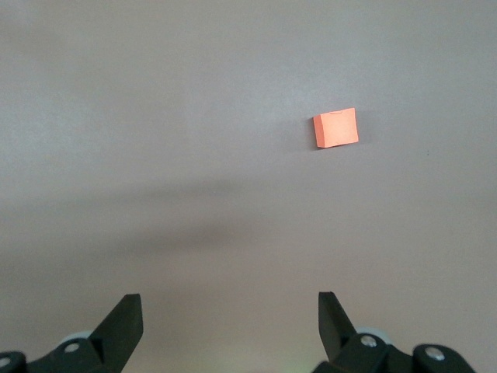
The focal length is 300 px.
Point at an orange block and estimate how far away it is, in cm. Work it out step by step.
Position in the image: (335, 127)
Edges: (315, 132), (356, 124)
Apparent size = √((356 − 315)² + (132 − 124)²) = 42 px
Physical size ≈ 7.3 cm
Distance from the camera = focal length × physical size / apparent size = 300 × 7.3 / 42 = 52.1 cm
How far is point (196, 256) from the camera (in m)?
0.62
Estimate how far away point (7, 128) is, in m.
0.59
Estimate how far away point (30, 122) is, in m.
0.58
